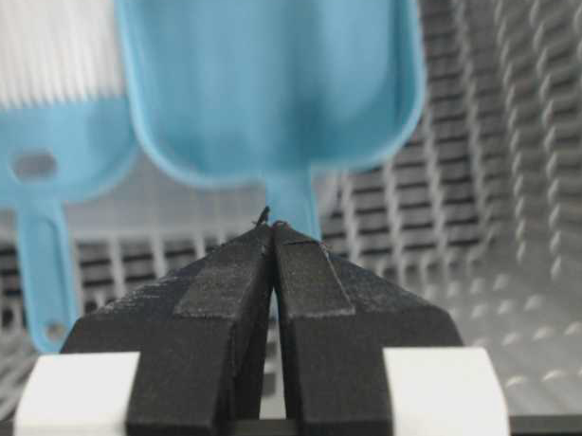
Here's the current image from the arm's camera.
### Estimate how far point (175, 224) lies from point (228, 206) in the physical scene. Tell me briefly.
Best guess: 0.032 metres.

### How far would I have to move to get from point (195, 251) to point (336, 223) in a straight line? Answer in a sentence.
I'd say 0.084 metres.

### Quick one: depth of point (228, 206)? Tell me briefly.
0.337 metres.

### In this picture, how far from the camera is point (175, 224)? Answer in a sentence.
Point (175, 224) sits about 0.339 metres away.

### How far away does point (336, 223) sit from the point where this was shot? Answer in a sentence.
That's 0.359 metres.

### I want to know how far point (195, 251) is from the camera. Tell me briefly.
Approximately 0.341 metres.

